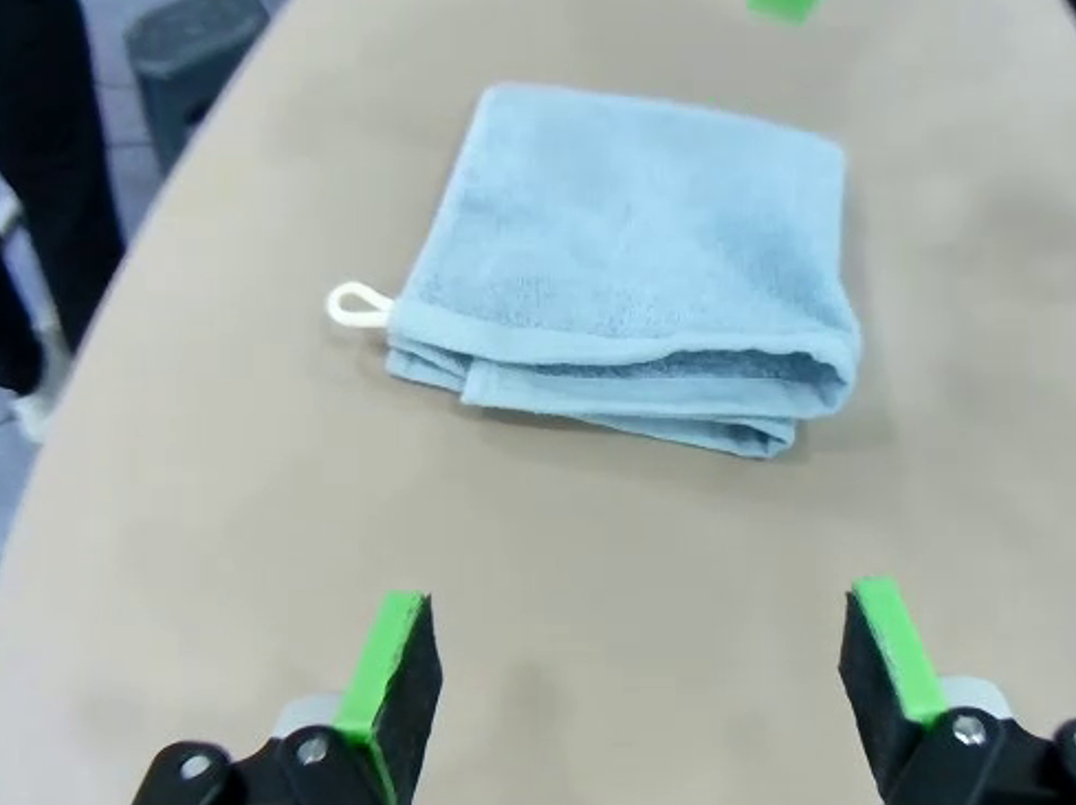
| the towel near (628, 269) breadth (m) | 0.190 |
